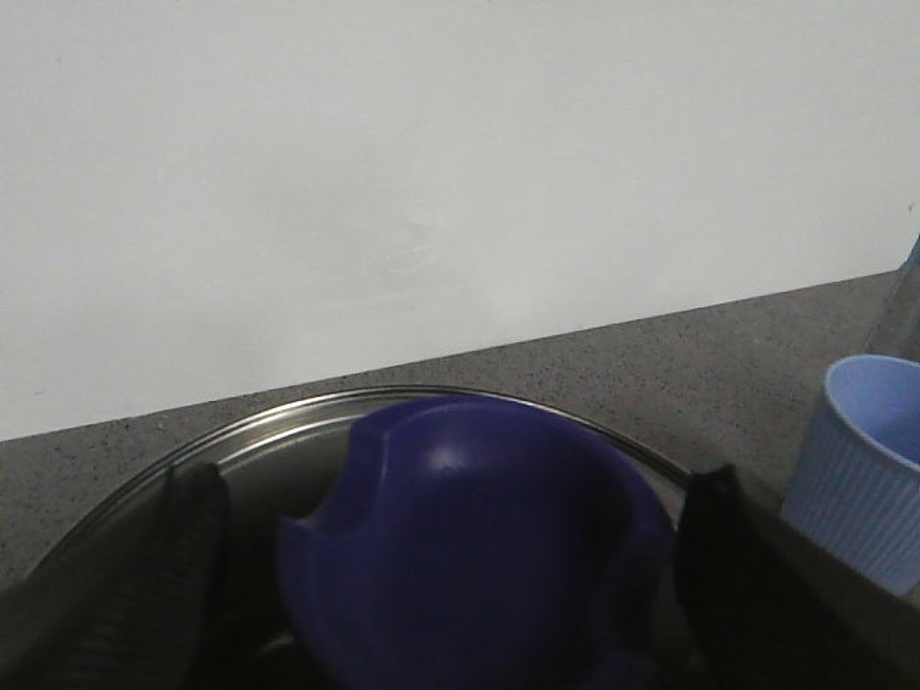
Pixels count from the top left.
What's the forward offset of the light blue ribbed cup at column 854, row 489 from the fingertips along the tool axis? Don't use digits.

Fifteen centimetres.

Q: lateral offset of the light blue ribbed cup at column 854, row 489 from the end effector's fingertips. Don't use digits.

Seventeen centimetres right.

